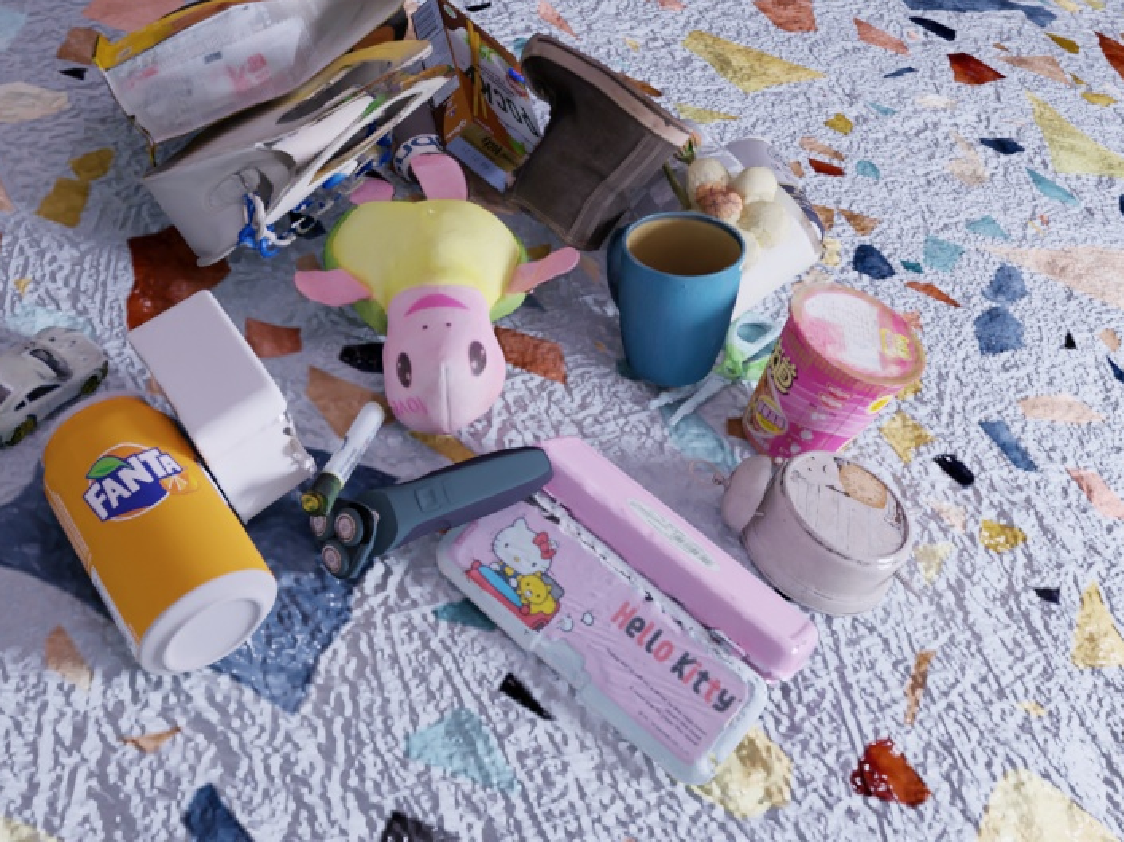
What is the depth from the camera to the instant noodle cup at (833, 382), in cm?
100.1
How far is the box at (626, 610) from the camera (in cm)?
84.8
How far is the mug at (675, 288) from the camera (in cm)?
103.0
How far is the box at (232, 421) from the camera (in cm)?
82.4
